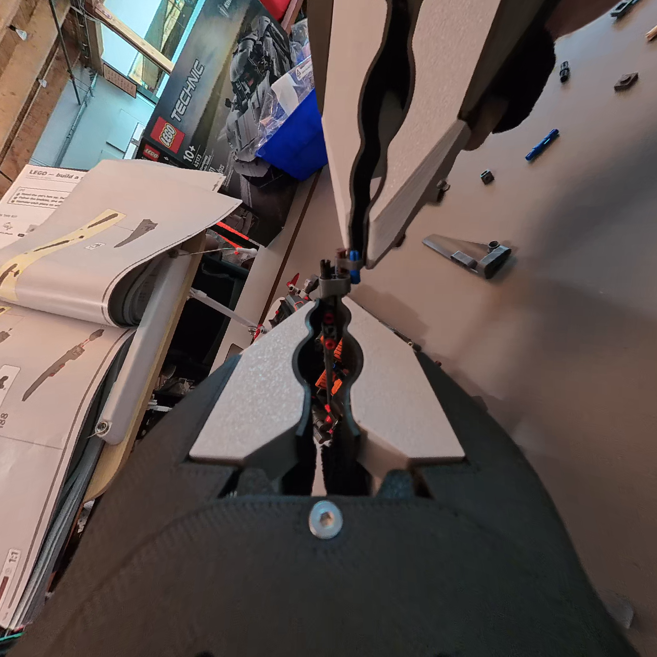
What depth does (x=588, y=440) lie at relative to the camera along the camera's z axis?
145mm

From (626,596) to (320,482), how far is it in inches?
8.18

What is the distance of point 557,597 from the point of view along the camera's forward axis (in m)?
0.042

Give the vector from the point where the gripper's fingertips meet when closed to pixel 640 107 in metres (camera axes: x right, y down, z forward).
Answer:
(0.199, -0.126, 0.024)

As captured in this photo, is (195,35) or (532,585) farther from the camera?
(195,35)

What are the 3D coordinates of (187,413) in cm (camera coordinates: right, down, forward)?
(-3.8, 2.3, 7.3)

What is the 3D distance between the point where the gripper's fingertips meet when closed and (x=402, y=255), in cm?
17.2

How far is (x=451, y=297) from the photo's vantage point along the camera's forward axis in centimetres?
23.1

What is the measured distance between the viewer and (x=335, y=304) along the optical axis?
136 mm

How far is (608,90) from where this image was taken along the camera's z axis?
0.193 metres

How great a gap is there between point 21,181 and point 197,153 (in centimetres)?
24.3

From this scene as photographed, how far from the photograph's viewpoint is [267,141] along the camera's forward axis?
0.483 metres

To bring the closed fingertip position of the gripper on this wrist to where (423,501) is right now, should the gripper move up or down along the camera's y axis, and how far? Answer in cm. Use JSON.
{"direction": "down", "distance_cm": 4.8}

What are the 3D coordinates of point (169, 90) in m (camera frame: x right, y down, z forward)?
(-0.255, -0.381, 0.441)

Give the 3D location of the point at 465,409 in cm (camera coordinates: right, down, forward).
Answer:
(3.7, 2.2, 7.5)

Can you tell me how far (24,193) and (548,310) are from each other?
24.65 inches

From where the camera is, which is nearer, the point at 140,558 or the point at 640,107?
the point at 140,558

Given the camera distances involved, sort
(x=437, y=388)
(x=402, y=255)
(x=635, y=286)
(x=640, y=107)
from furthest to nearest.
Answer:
(x=402, y=255) → (x=640, y=107) → (x=635, y=286) → (x=437, y=388)

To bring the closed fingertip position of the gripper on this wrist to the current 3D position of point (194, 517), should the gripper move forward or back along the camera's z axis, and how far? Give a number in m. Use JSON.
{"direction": "back", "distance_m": 0.102}

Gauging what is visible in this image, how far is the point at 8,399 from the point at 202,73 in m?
0.550

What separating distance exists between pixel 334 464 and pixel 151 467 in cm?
19.2

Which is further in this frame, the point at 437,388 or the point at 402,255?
the point at 402,255

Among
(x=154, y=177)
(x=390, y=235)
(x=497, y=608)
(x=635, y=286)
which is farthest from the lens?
(x=154, y=177)

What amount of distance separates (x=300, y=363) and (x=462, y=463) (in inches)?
2.22

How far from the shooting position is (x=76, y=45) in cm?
478.6

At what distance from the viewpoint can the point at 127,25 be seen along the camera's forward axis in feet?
14.803

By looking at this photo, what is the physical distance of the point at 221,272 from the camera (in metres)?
1.216
